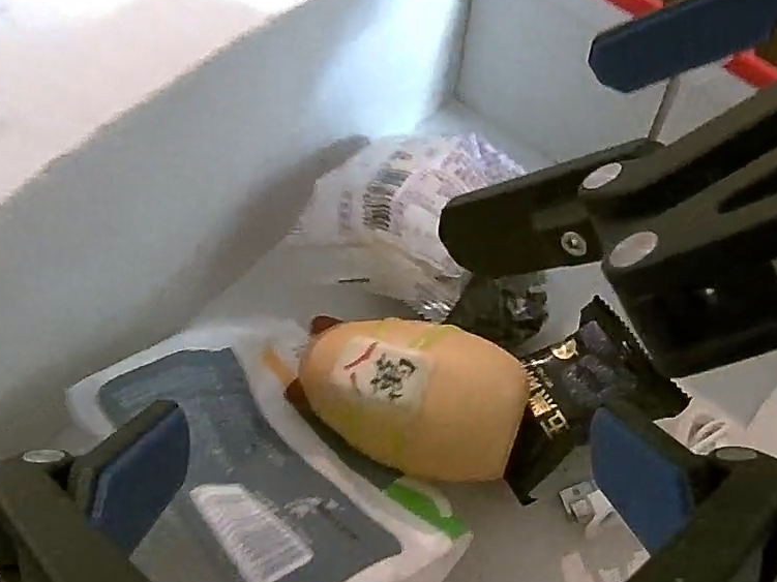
the tan bun-shaped toy grasp width - 4.6 centimetres
the tan bun-shaped toy distance from viewpoint - 22.5 centimetres
depth at the barcode located at 245,525 - 19.3 centimetres
real length of the tan bun-shaped toy - 7.1 centimetres
